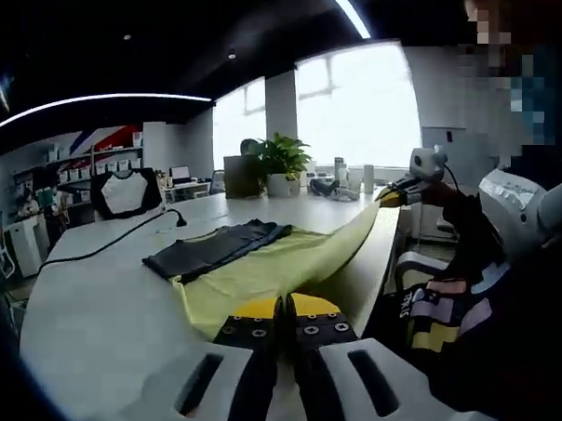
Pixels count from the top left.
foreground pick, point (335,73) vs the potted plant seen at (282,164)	The potted plant seen at (282,164)
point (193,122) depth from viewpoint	4.65 metres
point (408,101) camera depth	1.71 metres
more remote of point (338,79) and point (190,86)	Point (190,86)
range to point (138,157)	3.85 metres
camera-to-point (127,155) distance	3.59 metres
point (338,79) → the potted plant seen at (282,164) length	2.11 metres
